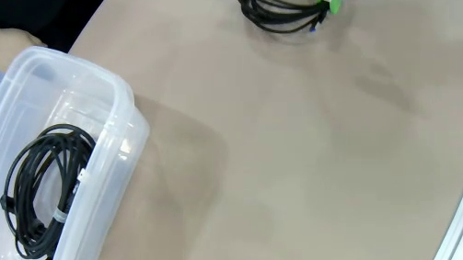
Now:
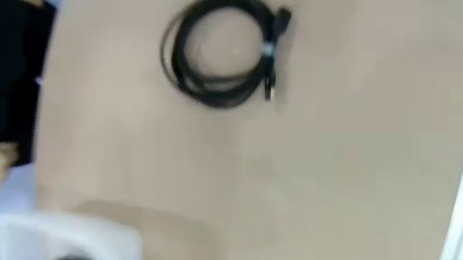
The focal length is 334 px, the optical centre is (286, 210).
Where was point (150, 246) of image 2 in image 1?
[155, 144]
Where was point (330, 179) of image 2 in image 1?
[354, 128]
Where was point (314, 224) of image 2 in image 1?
[328, 164]
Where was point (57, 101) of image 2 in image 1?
[126, 0]
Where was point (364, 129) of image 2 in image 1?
[394, 96]
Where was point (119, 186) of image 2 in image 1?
[150, 81]
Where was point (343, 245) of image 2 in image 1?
[351, 194]
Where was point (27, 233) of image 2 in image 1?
[39, 90]
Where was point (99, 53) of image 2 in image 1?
out of view
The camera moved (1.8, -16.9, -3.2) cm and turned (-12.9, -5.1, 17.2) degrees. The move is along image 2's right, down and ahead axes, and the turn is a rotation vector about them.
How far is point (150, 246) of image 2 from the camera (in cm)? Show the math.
Match in image 1: (155, 144)
Lens distortion: too large to triangulate
Depth ≈ 41.2 cm
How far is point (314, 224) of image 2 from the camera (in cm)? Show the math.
Match in image 1: (328, 164)
Lens distortion: small
With the camera's turn undone = (328, 164) rotated by (12.9, 5.1, -17.2) degrees = (333, 67)
Parallax in y = 67 - 224 = -157 px
Pixels from centre = 67 - 210 = -143 px
Depth = (focal length × move down - pixels from centre × move ahead) / parallax = (334 × (-16.9) - (-143) × (-3.2)) / (-157) = (-5644.6 - 457.6) / (-157) = -6102.2 / (-157) = 38.9 cm
